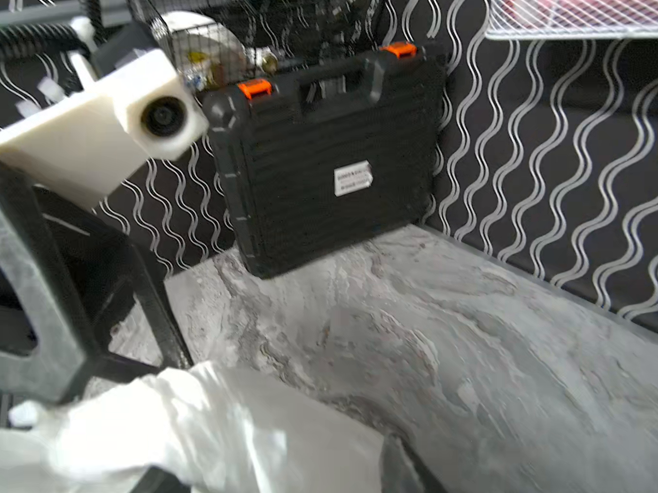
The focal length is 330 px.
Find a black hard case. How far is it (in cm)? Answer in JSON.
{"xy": [281, 140], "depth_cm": 45.0}
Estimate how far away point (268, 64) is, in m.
0.488
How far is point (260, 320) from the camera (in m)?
0.506
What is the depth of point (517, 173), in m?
0.487
